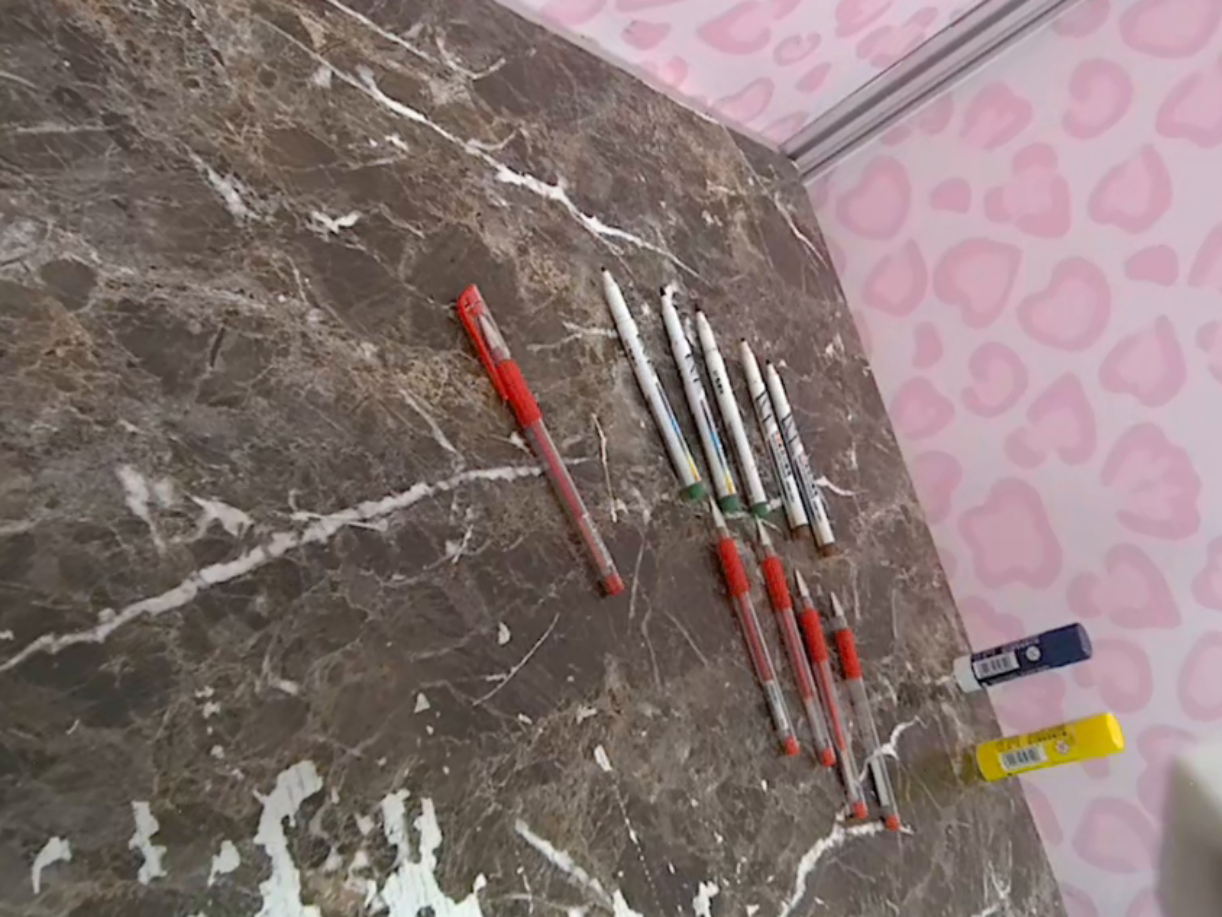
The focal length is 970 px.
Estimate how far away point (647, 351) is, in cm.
56.4
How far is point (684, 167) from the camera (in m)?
0.696
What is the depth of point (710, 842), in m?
0.450
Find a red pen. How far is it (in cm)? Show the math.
Pixel: (477, 309)
Edge pixels: (463, 292), (619, 593)
Size in pixels = sqrt((619 - 463)**2 + (593 - 292)**2) = 339 px
Actual size ~ 14.8 cm
Depth = focal length * actual size / size in pixels = 970 * 14.8 / 339 = 42.3 cm
